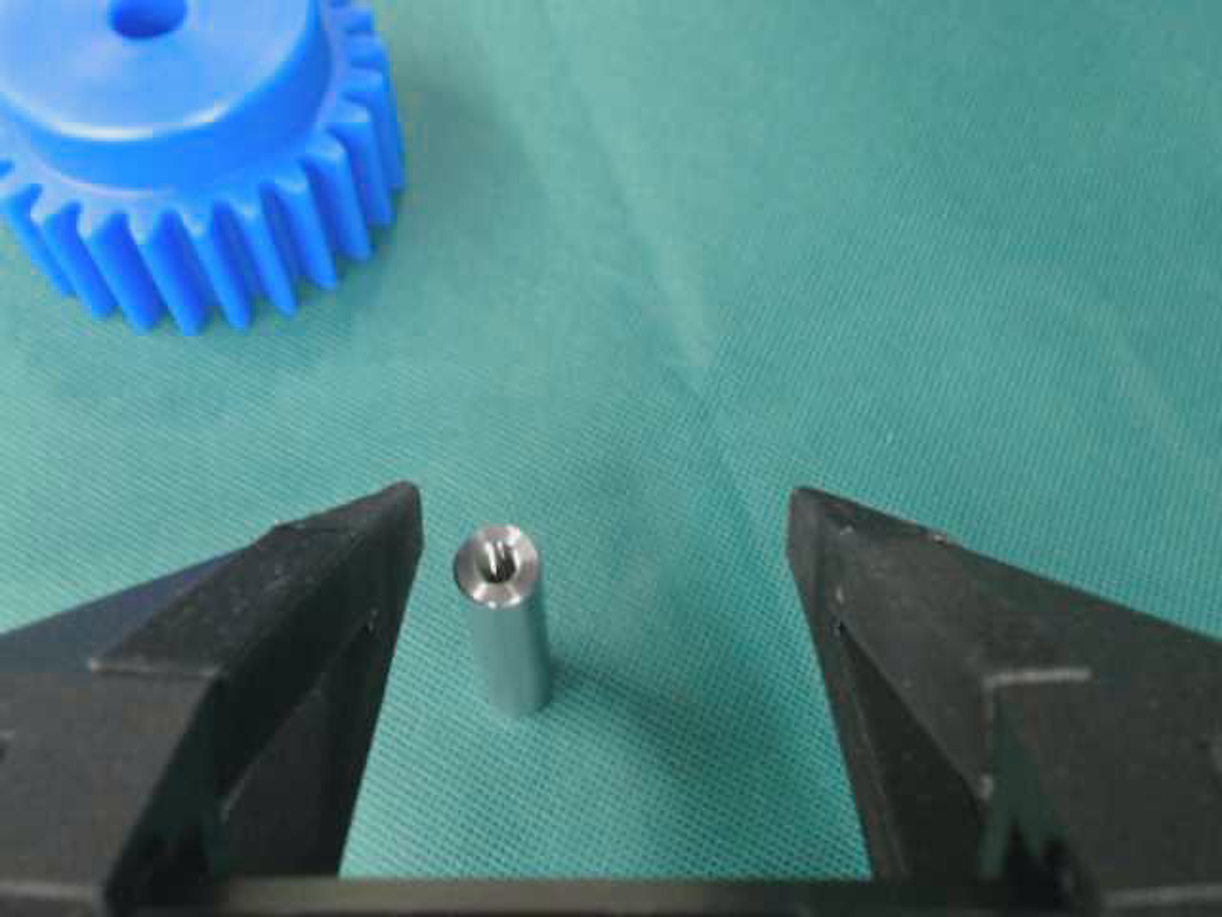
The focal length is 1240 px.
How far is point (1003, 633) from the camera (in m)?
0.103
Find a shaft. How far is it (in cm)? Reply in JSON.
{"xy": [503, 621], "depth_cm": 16.9}
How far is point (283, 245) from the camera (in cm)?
23.5
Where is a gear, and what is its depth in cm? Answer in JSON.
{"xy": [189, 142], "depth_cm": 21.3}
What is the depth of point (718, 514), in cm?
22.4
